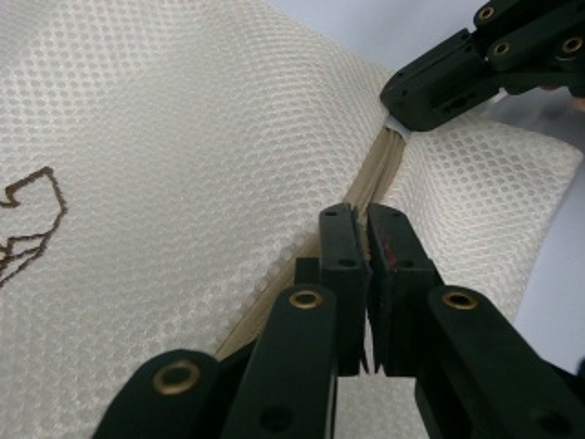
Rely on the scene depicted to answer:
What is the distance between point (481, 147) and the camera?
0.163 metres

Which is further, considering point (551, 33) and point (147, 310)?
point (551, 33)

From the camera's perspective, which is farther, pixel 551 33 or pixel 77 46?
pixel 77 46

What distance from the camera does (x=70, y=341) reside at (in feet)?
0.323

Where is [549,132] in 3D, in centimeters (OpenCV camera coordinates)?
(12.9, -4.4, 19.0)

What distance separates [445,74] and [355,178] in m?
0.059

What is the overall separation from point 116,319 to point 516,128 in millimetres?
164

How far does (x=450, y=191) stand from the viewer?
0.161 metres

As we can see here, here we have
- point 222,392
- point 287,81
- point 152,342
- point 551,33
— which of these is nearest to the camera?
point 222,392

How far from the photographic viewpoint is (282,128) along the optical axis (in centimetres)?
14.9

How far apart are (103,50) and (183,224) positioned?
0.098 metres

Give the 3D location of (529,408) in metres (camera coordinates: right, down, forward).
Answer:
(0.028, 0.023, 0.045)

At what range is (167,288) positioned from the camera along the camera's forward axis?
10.3 centimetres

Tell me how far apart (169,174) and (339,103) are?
0.073 metres

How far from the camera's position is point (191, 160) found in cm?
13.8

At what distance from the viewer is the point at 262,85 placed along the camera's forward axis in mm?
161

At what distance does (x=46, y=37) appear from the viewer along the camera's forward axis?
0.163m
